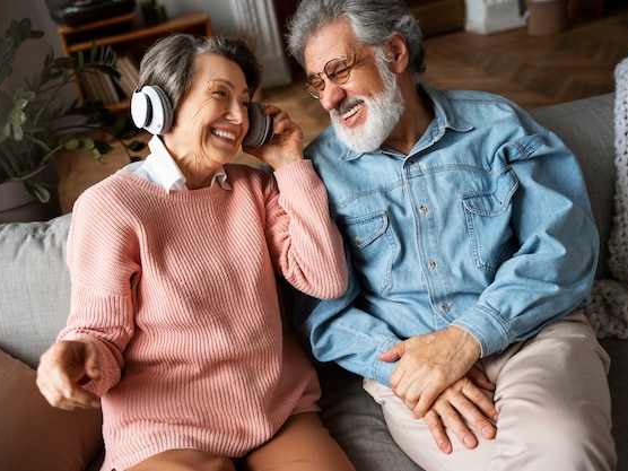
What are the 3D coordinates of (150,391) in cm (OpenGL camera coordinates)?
(-33, -31, -133)

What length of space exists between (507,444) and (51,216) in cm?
209

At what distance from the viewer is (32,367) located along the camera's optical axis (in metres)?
1.54

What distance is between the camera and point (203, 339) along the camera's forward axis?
1.35 metres

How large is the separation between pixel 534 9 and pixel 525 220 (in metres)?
4.23

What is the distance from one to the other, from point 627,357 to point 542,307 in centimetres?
34

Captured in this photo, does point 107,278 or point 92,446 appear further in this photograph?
point 92,446

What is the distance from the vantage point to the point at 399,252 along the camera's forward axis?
1530mm

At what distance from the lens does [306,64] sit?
161 centimetres

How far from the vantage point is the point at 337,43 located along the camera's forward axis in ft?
5.05

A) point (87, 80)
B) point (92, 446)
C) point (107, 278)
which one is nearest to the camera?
point (107, 278)

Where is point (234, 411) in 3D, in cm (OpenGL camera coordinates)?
(-16, -36, -136)

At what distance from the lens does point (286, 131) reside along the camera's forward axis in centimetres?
155

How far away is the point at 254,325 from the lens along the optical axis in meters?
1.39

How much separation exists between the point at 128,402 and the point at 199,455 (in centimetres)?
18

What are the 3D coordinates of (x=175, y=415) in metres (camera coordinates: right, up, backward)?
(-0.28, -0.36, -1.33)

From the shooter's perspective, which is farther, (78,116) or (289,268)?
(78,116)

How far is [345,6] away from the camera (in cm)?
153

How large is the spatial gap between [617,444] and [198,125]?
110cm

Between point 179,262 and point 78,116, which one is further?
point 78,116

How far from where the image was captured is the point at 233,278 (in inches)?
54.5

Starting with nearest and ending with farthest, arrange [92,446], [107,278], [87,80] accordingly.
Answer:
1. [107,278]
2. [92,446]
3. [87,80]

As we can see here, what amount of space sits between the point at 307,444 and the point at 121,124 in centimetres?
169
